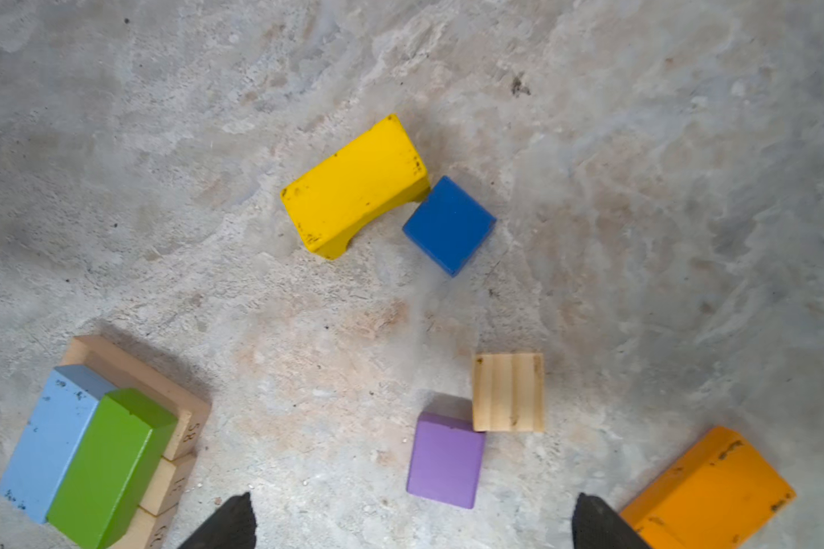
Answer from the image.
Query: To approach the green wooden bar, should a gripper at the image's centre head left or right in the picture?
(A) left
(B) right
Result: A
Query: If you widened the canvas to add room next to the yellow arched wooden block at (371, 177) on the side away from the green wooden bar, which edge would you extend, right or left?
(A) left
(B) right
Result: B
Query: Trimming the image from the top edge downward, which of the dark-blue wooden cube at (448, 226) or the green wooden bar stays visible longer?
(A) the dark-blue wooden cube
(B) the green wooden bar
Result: B
